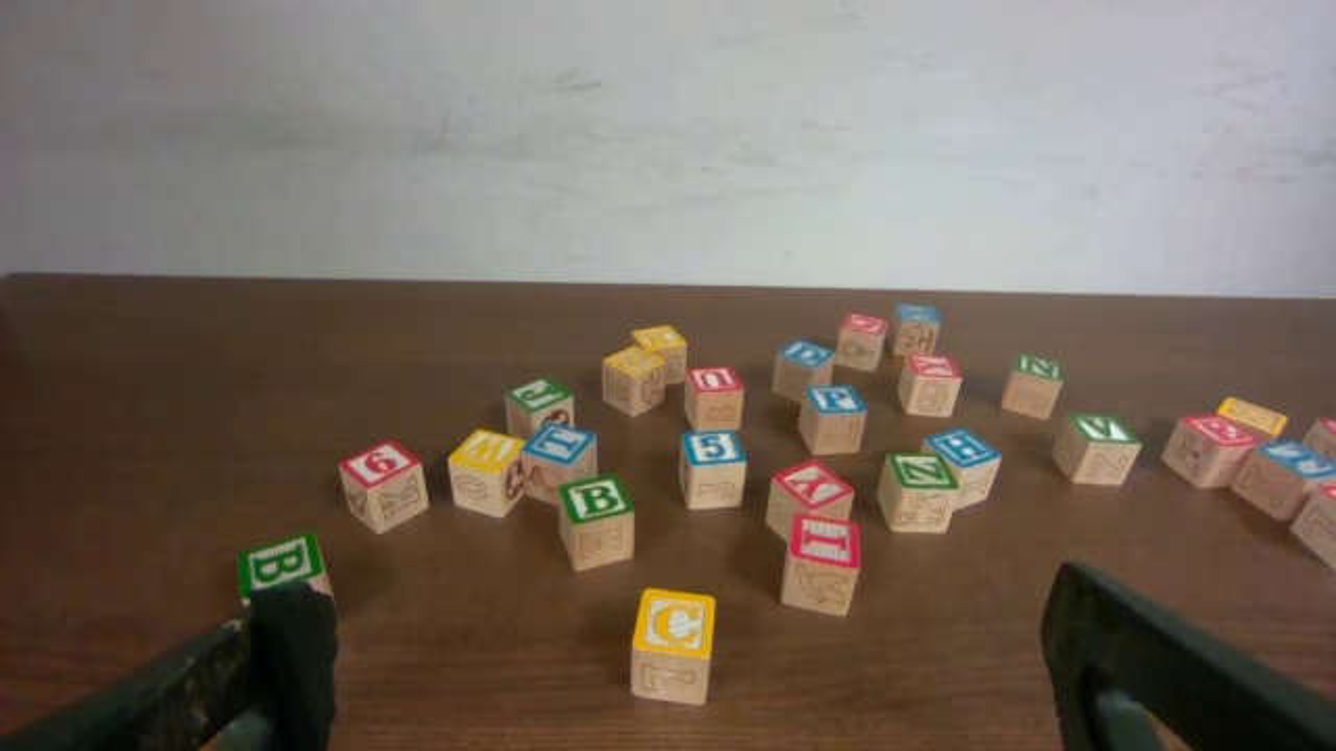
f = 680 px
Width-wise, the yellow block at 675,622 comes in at 2.9 cm.
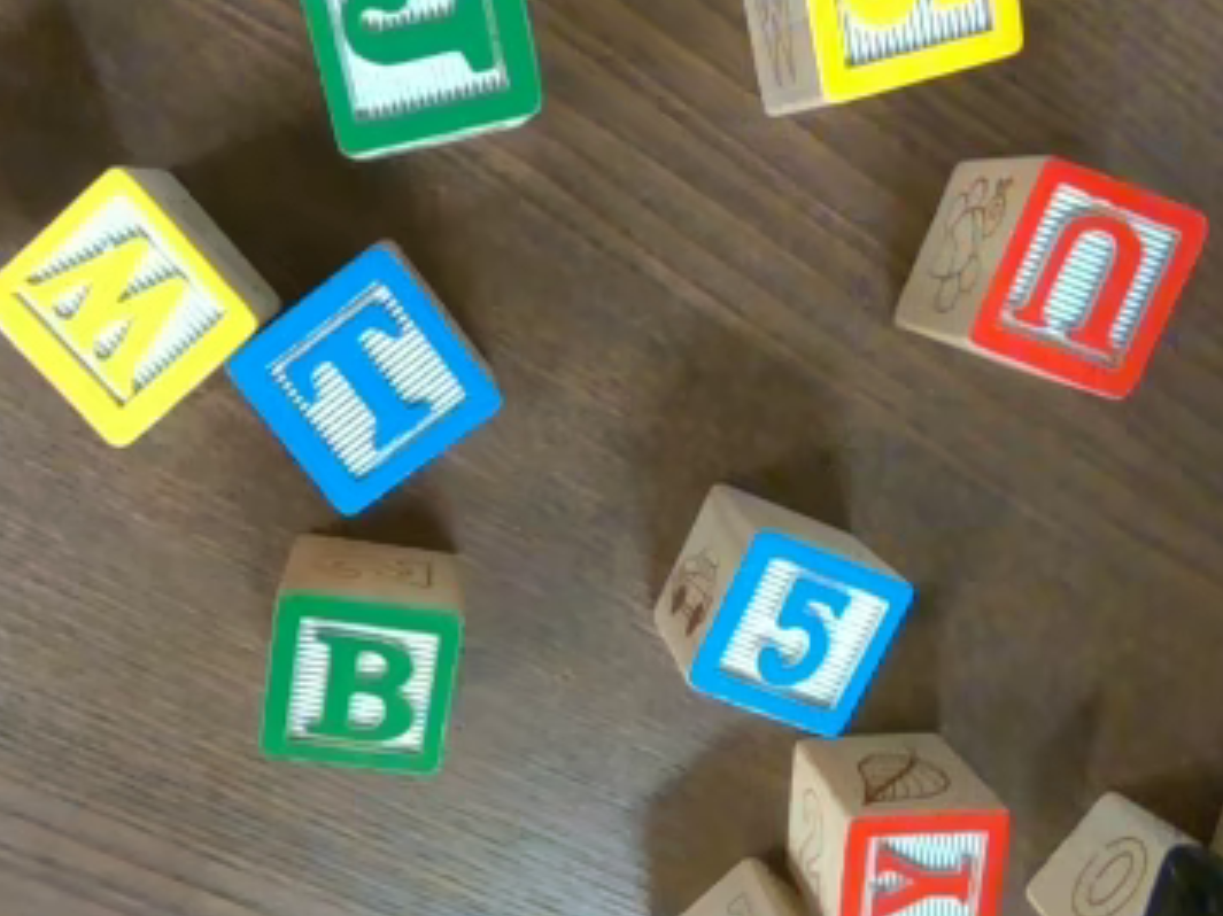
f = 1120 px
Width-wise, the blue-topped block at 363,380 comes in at 3.1 cm.
